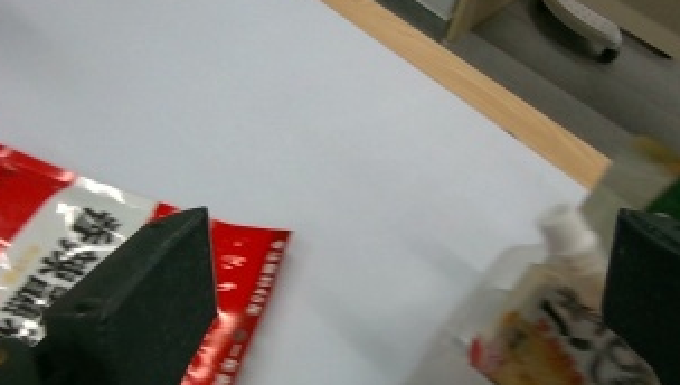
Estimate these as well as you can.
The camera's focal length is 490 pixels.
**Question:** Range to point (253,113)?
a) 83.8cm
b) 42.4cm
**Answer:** b) 42.4cm

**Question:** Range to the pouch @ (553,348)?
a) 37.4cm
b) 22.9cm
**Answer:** b) 22.9cm

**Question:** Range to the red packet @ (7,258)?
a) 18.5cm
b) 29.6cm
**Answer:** b) 29.6cm

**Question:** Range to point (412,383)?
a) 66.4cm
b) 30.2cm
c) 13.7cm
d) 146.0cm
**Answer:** b) 30.2cm

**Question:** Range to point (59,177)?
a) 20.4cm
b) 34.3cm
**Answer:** b) 34.3cm

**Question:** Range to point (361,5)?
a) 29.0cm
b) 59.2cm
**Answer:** b) 59.2cm

